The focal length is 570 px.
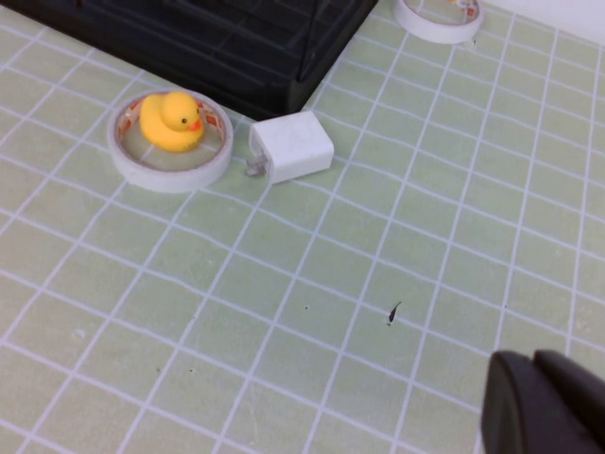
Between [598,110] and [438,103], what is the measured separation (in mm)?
164

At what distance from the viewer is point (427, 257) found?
1.412 feet

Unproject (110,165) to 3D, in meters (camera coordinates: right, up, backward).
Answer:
(-0.143, 0.056, -0.434)

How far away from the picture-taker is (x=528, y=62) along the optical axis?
0.580 meters

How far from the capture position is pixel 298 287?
0.401m

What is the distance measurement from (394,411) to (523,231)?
190 millimetres

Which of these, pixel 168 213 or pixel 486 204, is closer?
pixel 168 213

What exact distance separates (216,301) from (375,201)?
151 mm

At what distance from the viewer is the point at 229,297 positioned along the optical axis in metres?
0.389

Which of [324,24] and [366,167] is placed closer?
[366,167]

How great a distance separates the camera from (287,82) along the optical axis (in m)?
0.462

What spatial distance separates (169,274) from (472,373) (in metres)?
0.214

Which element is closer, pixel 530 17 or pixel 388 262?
pixel 388 262

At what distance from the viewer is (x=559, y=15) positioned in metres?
0.615

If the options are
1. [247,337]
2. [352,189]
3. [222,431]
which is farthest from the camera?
[352,189]

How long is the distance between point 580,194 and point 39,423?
17.41 inches

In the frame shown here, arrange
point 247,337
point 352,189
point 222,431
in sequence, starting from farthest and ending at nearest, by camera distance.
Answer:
point 352,189 > point 247,337 > point 222,431

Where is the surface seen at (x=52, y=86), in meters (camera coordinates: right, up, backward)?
(-0.201, 0.124, -0.468)

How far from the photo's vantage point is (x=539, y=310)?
0.420 meters

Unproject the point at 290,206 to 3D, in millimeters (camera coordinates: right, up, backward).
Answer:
(-8, 26, -437)

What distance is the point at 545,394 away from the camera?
9.6 cm

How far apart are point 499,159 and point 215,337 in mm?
292

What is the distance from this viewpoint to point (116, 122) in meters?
0.435
